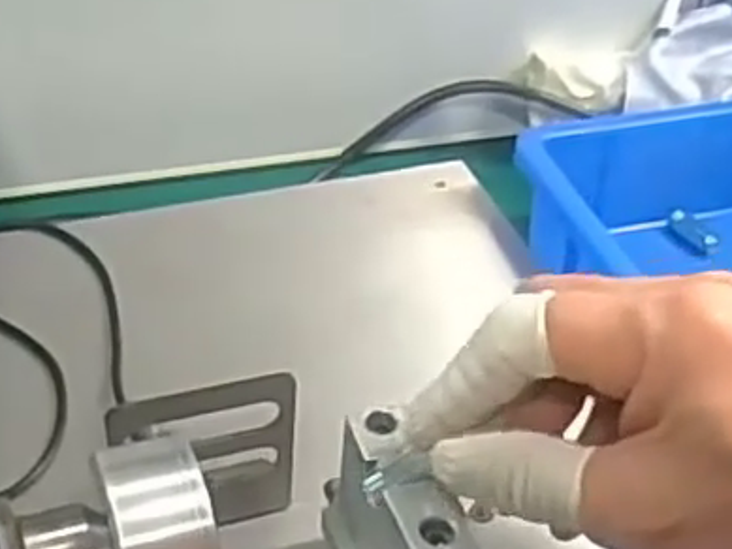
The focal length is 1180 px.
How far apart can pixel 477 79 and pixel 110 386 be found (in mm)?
270

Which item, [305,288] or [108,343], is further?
[305,288]

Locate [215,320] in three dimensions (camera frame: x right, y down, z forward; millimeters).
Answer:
(-62, 19, 491)

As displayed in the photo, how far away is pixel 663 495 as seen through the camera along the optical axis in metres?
0.274

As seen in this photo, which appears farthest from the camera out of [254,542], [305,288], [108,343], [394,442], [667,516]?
[305,288]

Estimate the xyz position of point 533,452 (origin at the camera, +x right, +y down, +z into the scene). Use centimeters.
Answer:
(4.3, 4.6, 30.1)

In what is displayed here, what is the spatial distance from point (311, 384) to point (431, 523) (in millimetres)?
157

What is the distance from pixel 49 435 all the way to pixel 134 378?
0.041 m

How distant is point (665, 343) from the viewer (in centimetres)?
27.5

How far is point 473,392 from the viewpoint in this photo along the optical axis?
0.306 metres

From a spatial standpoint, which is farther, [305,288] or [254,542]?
[305,288]

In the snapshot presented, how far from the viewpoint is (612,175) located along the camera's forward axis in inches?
22.51

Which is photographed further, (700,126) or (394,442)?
(700,126)

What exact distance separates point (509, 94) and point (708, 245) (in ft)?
0.427

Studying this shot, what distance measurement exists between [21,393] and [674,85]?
357 millimetres

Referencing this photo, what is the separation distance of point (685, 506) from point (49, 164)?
1.266 feet

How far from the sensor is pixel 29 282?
0.487 meters

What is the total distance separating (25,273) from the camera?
491 mm

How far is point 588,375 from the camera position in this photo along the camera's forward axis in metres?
0.288

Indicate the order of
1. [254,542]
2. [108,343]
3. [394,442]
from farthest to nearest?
[108,343] → [254,542] → [394,442]

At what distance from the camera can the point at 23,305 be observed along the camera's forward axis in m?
0.477

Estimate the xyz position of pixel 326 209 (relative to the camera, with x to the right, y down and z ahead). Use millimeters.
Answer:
(-18, -30, 552)

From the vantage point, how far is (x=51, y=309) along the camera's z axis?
476 mm
